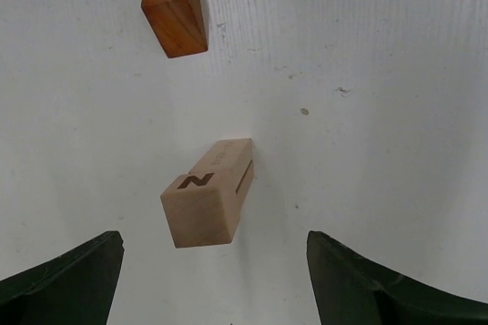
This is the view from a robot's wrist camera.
Relative to my fingers, the reddish-brown wooden block at [171, 0] is on my left.
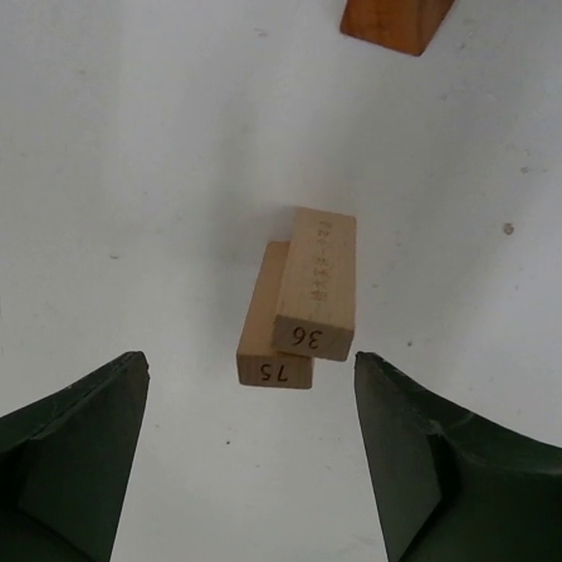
Relative to my fingers, the small tan block at [314, 323] is on my right.
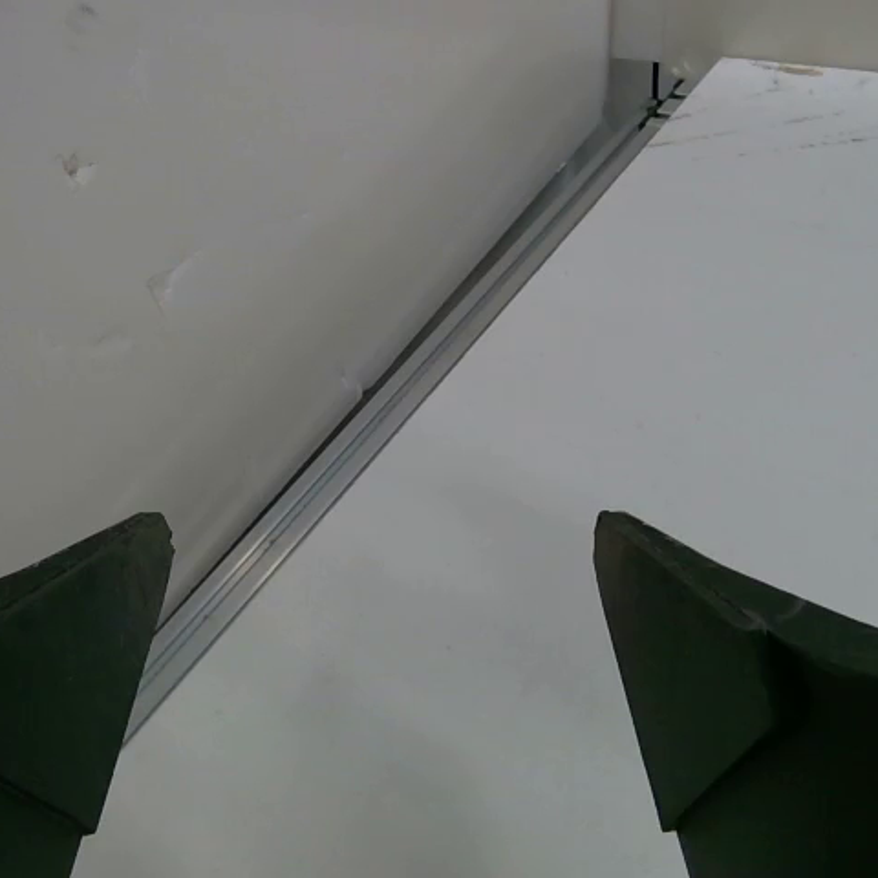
Relative to my fingers, the metal strip is on my left.
